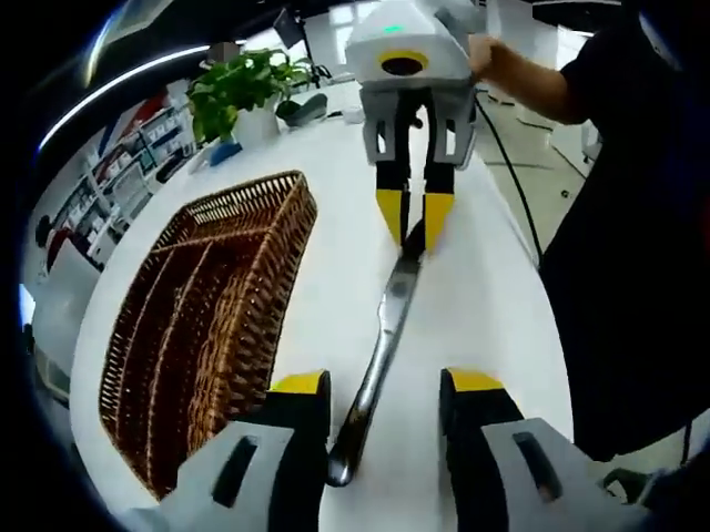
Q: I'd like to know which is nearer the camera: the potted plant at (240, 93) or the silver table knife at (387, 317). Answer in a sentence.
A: Looking at the potted plant at (240, 93) and the silver table knife at (387, 317), the camera sits closer to the silver table knife.
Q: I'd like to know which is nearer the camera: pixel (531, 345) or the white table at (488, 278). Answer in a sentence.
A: Looking at pixel (531, 345) and the white table at (488, 278), the camera sits closer to pixel (531, 345).
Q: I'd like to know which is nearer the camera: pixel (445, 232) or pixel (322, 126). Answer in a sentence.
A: Looking at pixel (445, 232) and pixel (322, 126), the camera sits closer to pixel (445, 232).
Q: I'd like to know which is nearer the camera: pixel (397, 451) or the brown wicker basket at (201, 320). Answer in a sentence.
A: Looking at pixel (397, 451) and the brown wicker basket at (201, 320), the camera sits closer to pixel (397, 451).
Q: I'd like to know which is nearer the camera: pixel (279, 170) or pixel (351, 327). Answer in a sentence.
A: Looking at pixel (279, 170) and pixel (351, 327), the camera sits closer to pixel (351, 327).
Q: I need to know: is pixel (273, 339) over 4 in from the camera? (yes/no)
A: yes
